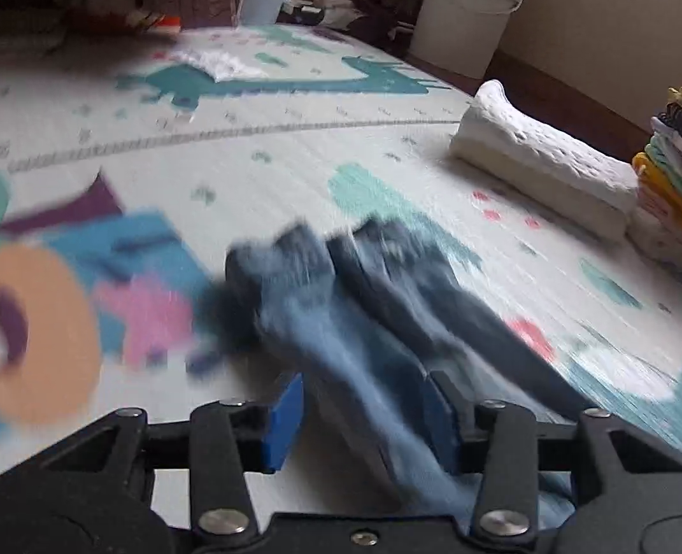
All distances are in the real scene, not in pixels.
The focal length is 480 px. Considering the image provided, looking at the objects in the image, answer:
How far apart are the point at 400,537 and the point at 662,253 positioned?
2.586 ft

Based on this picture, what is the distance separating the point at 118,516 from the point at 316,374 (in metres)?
0.208

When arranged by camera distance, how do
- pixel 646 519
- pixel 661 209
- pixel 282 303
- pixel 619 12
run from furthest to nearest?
pixel 619 12 → pixel 661 209 → pixel 282 303 → pixel 646 519

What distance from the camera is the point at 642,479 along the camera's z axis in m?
0.061

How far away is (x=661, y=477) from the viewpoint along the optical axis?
6.0 cm

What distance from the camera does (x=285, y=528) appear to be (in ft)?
0.202

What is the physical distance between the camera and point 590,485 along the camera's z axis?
69 millimetres

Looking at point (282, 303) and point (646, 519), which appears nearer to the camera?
point (646, 519)

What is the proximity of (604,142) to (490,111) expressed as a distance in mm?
1018

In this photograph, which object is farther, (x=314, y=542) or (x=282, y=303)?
(x=282, y=303)

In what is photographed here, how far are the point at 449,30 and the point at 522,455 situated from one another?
158.6 centimetres

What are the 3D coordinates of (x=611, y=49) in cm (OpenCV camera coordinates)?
(90.6, -77.4, 128.3)

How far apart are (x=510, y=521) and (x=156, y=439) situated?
0.069 m

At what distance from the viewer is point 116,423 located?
0.088m

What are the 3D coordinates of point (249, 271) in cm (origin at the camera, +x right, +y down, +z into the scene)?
(-6.2, -0.4, 32.0)

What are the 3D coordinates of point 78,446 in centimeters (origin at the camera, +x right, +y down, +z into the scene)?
(-5.1, 3.2, 7.7)

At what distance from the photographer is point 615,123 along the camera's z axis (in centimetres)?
134.3

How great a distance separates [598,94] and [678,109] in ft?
3.100

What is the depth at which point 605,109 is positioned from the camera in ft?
4.466

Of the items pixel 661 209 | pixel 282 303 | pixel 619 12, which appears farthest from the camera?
pixel 619 12

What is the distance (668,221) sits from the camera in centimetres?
61.4

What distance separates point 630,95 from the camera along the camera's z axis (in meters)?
1.285
